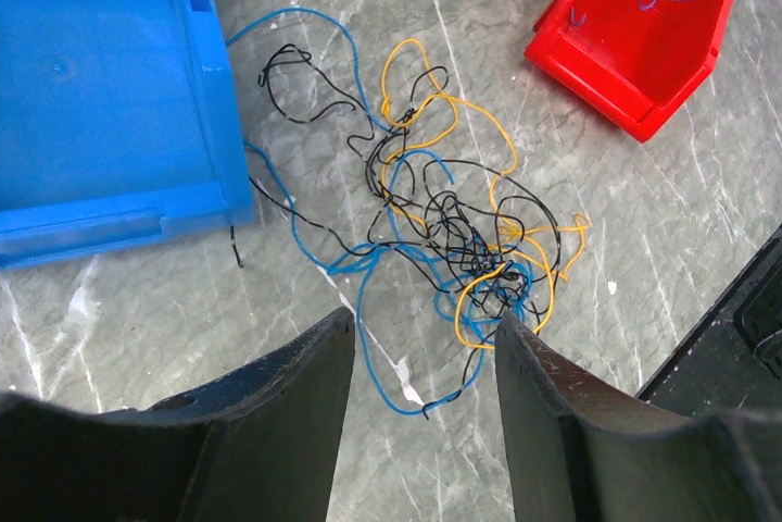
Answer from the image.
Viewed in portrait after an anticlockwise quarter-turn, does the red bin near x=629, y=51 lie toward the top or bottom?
top

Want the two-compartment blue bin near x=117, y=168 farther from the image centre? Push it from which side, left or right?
right

